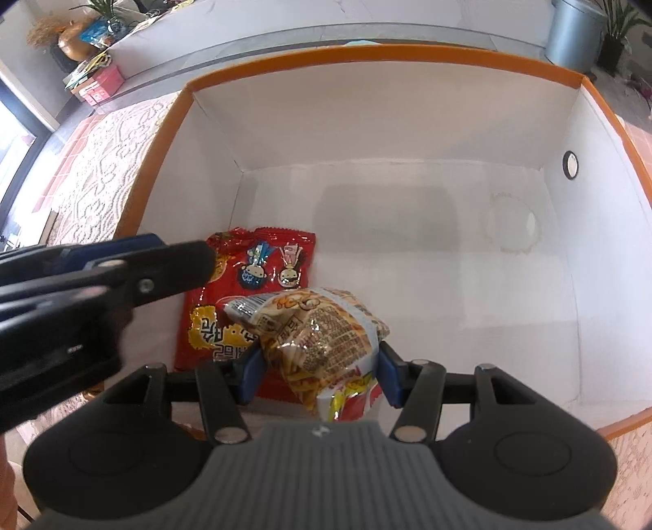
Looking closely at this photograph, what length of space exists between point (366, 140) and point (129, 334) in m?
0.209

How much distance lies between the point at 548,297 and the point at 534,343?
0.135 ft

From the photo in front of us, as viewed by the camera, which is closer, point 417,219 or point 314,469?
point 314,469

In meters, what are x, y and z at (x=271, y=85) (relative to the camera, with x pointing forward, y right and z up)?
(0.175, -0.034, 0.127)

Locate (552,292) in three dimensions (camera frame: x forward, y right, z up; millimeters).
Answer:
(191, 182, -14)

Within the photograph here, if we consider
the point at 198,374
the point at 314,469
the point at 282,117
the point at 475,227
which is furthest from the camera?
the point at 475,227

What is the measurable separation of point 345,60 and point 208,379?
186mm

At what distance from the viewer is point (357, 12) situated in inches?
39.45

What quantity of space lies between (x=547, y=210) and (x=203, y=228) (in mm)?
284

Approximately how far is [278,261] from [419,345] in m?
0.114

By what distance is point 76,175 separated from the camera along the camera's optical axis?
393 mm

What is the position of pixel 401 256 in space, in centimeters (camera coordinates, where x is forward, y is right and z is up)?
(22.6, 6.0, 1.4)

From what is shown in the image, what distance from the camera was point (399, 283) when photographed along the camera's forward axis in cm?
21.9

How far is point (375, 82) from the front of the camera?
0.546 feet

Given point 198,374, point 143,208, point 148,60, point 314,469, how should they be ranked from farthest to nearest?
point 148,60
point 143,208
point 198,374
point 314,469

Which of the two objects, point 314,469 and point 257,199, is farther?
point 257,199

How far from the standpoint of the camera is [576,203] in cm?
16.7

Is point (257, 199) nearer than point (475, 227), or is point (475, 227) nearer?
point (475, 227)

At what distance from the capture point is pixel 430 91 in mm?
165

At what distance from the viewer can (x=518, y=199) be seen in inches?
8.67

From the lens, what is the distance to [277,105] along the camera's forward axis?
18.9 centimetres

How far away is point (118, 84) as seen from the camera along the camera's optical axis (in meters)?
1.366

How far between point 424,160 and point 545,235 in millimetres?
122
